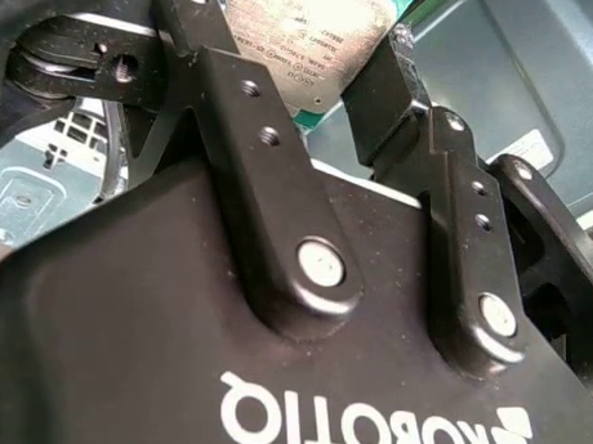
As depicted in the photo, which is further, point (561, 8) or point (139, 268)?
point (561, 8)

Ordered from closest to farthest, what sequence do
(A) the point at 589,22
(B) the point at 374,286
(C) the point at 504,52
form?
(B) the point at 374,286
(A) the point at 589,22
(C) the point at 504,52

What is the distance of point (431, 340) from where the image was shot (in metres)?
0.079

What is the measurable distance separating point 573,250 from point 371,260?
2.18 inches

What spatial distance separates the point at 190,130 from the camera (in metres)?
0.095

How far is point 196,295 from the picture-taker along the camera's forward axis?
67mm

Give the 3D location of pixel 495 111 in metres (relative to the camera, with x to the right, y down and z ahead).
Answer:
(0.079, -0.044, 0.201)

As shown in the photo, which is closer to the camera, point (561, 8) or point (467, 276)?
point (467, 276)

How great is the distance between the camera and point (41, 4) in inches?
3.50

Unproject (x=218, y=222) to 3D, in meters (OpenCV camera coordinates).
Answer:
(-0.012, 0.000, 0.077)

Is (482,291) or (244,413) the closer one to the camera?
(244,413)

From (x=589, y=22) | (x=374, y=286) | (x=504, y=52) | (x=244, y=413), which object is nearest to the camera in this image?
(x=244, y=413)

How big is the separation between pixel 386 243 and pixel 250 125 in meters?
0.030

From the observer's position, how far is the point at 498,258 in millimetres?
90

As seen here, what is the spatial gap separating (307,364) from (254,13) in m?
0.103

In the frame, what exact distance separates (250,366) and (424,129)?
0.264 ft

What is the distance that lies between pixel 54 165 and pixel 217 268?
6.83 inches

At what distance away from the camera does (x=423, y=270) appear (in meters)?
0.089

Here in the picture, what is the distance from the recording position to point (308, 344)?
6.9 centimetres

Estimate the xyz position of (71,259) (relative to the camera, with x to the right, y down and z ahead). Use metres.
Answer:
(-0.028, 0.005, 0.063)

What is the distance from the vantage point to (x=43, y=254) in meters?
0.063

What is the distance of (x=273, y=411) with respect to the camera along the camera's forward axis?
6.1cm
